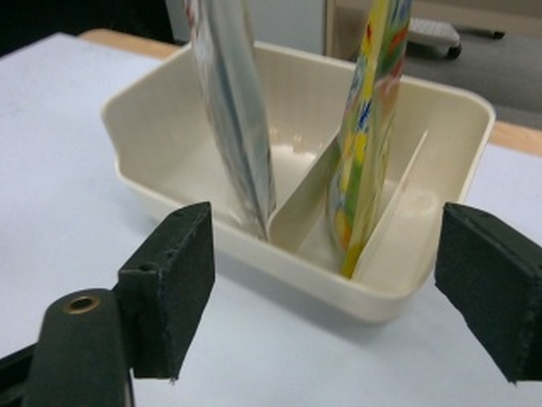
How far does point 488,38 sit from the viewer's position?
1700 mm

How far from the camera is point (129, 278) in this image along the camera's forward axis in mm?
68

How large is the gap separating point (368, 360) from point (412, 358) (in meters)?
0.026

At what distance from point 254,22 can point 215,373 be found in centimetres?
152.4

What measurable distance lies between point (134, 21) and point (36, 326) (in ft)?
4.710

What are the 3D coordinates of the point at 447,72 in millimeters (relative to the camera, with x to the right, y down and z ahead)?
(760, -564, 1528)

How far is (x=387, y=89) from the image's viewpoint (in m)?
0.162

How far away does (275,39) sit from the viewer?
150.7cm

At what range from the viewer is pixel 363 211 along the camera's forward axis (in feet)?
0.604

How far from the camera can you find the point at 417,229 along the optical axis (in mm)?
269

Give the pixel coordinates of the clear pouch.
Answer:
[232, 109]

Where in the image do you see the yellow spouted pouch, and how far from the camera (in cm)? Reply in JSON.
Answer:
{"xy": [368, 128], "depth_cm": 16.0}

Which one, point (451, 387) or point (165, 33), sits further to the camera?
point (165, 33)

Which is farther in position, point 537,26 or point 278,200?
point 537,26

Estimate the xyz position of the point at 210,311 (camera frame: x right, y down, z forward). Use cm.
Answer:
(-3.9, 7.0, 24.4)

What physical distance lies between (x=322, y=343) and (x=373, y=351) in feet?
0.100

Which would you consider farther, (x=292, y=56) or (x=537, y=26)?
(x=537, y=26)

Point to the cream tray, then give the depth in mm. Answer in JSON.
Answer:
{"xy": [409, 294], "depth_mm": 184}

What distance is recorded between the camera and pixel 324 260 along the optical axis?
0.848 feet

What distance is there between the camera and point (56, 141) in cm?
38.1
